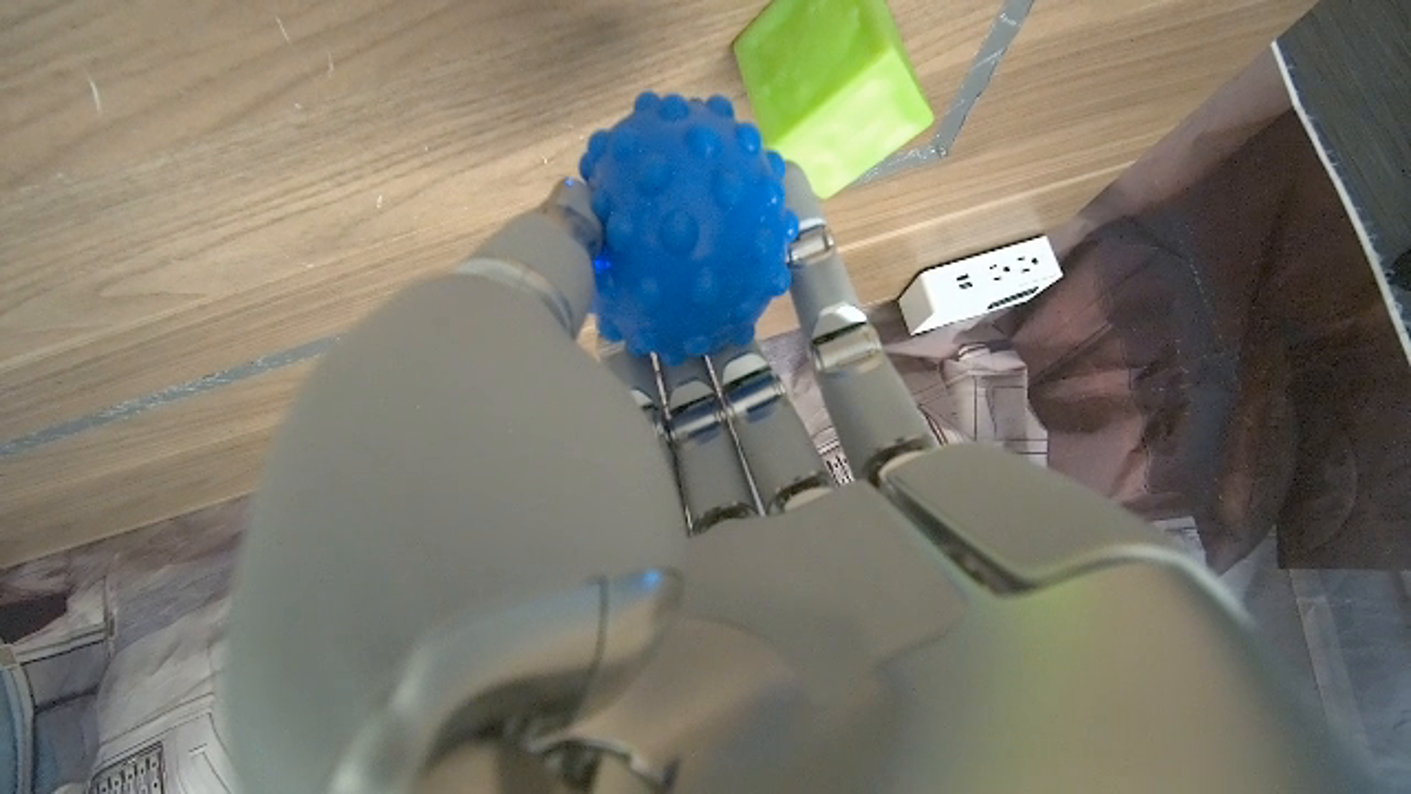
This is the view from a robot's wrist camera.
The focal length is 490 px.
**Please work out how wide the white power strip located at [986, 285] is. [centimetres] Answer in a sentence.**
In reality, the white power strip located at [986, 285] is 5.9 cm wide.

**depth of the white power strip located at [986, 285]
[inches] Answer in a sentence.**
The white power strip located at [986, 285] sits 20.1 in from the camera.

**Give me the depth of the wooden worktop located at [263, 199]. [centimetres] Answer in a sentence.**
In camera coordinates, the wooden worktop located at [263, 199] has a depth of 21.8 cm.

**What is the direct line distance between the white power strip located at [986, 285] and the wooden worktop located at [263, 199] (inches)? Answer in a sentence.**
Measured point to point, the white power strip located at [986, 285] and the wooden worktop located at [263, 199] are 22.6 in apart.

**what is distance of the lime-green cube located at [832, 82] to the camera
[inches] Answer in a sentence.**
The depth of the lime-green cube located at [832, 82] is 7.0 in.

